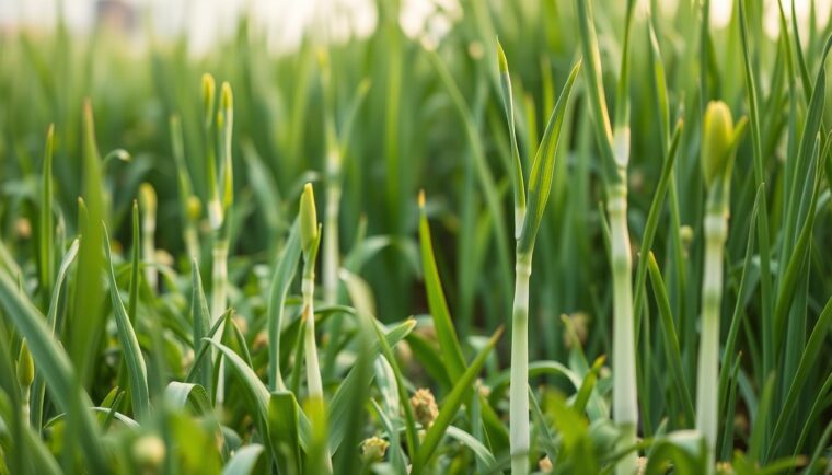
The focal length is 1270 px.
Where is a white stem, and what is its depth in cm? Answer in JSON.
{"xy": [709, 333], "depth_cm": 66.8}
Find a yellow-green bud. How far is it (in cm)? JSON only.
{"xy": [716, 140], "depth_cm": 64.6}
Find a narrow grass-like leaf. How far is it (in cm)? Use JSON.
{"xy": [128, 343], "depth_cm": 78.3}
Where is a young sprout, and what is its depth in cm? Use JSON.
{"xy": [713, 273], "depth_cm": 66.9}
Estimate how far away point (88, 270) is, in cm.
62.6
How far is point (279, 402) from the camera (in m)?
0.768
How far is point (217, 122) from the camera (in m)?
0.894
